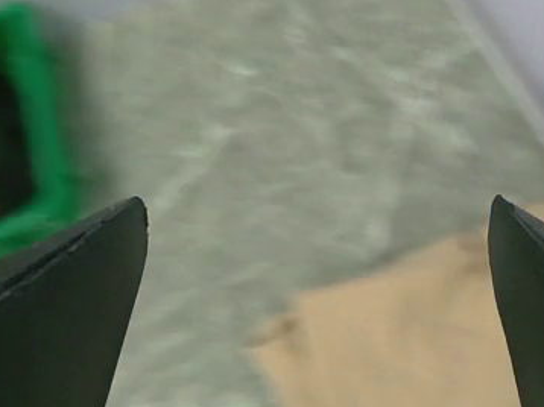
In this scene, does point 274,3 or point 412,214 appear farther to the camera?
point 274,3

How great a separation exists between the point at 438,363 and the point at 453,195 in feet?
0.492

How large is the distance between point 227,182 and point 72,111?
0.180 m

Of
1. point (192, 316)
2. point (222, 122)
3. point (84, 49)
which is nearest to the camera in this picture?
point (192, 316)

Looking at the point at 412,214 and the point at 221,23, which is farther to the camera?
the point at 221,23

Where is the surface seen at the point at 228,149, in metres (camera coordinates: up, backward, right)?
(0.049, -0.536, -0.038)

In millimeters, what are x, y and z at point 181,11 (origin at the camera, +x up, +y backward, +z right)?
(195, -603, -92)

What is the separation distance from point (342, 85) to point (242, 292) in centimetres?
20.1

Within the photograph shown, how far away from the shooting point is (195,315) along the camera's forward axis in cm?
49.3

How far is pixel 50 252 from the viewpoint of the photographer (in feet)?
0.365

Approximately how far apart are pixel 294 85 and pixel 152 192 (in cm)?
15.7

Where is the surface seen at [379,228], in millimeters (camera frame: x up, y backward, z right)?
(-20, -481, 87)

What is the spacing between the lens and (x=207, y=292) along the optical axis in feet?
1.627

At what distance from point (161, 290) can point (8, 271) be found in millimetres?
409

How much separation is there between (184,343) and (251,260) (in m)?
0.081

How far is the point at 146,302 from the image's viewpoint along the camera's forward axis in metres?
0.505

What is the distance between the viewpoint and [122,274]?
0.457ft

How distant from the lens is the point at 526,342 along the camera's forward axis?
0.116 metres

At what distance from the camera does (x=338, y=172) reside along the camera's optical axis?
1.656ft

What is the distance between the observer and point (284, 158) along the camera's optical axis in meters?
0.521

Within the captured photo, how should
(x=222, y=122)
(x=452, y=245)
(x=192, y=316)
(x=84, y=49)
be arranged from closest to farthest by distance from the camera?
(x=452, y=245)
(x=192, y=316)
(x=222, y=122)
(x=84, y=49)

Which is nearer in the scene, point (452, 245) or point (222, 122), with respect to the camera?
point (452, 245)

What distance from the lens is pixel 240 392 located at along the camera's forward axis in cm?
46.4
